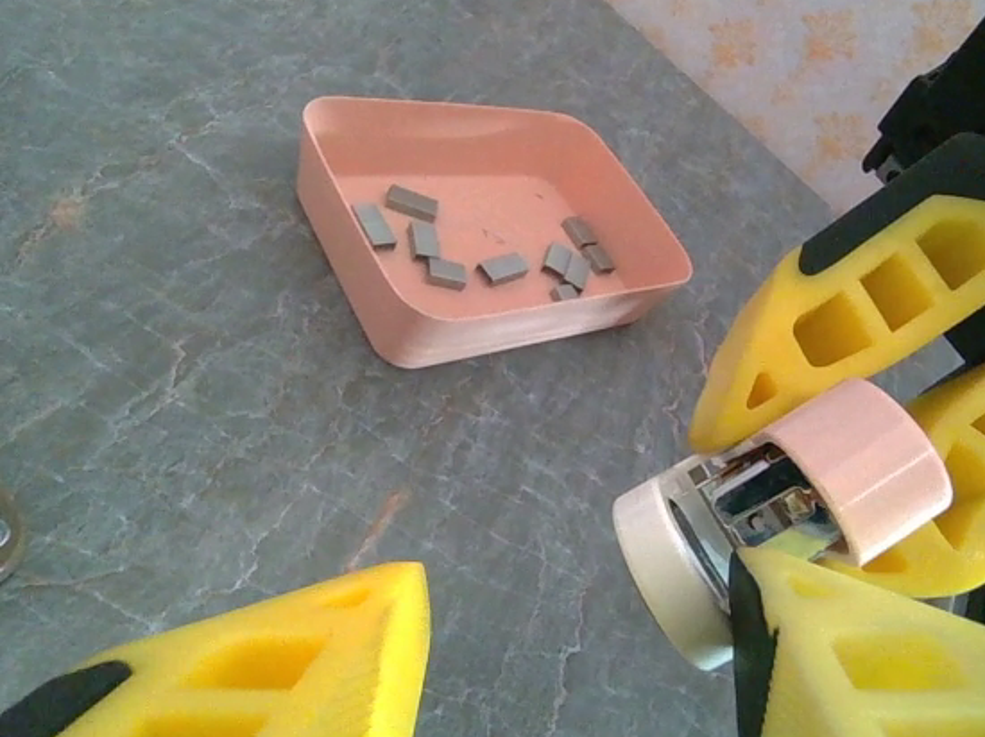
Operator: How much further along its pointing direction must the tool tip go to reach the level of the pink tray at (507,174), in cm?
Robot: 34.9 centimetres along the approach axis.
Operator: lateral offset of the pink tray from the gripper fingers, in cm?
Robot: 4.0 centimetres to the left or so.
